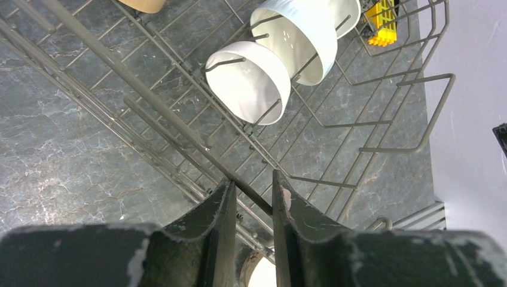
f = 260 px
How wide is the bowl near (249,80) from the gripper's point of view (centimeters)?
Around 10.0 cm.
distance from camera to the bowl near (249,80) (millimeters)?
Around 347 mm.
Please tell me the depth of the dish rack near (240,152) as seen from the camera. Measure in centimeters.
Around 39.5 cm.
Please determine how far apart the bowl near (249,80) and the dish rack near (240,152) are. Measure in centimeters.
Around 11.0 cm.
